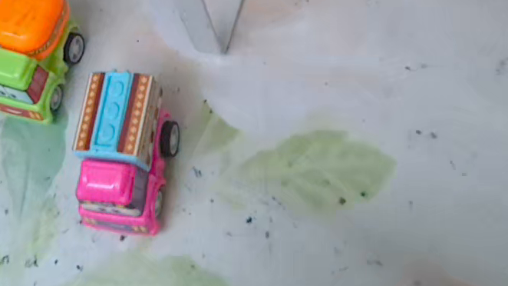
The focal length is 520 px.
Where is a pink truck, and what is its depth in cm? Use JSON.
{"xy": [127, 138], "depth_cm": 17.2}
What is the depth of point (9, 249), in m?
0.20
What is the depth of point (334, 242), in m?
0.18
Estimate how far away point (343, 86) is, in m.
0.20
